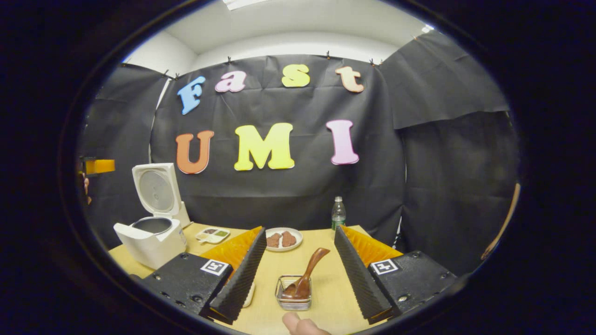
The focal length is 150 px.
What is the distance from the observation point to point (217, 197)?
0.785 meters

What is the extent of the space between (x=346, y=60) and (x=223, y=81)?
1.027 metres

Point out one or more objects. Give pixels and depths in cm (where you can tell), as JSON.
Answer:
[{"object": "cooker", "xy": [153, 235]}, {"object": "water bottle", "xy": [339, 214]}, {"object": "wooden table", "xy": [326, 304]}, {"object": "divided condiment tray", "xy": [213, 234], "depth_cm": 60.2}, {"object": "wire chopstick holder", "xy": [293, 303]}]

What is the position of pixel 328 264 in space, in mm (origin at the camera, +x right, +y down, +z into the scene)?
(103, 374, 424)

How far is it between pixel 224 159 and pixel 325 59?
119.7 centimetres

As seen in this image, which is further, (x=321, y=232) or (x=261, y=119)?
(x=261, y=119)

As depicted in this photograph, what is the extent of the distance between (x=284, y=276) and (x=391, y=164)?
0.905 metres

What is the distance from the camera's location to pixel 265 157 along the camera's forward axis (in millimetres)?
846

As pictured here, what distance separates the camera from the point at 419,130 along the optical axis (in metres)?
0.670

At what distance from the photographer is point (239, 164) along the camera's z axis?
0.818 meters

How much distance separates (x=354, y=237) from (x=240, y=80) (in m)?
1.131

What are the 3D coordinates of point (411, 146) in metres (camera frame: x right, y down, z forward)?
(0.716, -0.170, 0.752)

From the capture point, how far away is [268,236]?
0.631 m

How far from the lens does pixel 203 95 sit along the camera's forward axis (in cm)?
76.3

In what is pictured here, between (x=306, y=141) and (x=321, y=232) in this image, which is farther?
(x=306, y=141)

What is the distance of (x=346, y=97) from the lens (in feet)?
2.897

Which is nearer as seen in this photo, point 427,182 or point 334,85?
point 427,182

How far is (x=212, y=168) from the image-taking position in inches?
30.69
